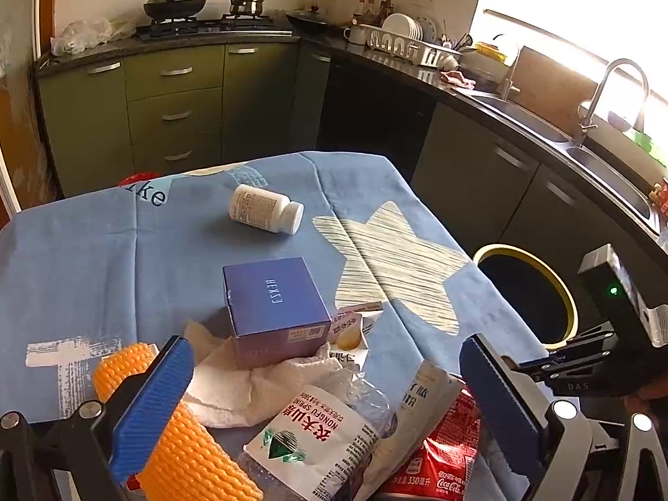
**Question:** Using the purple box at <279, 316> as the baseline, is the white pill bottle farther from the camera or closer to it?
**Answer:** farther

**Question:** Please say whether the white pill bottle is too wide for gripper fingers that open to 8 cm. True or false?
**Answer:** false

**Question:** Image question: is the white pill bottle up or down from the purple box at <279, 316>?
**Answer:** up

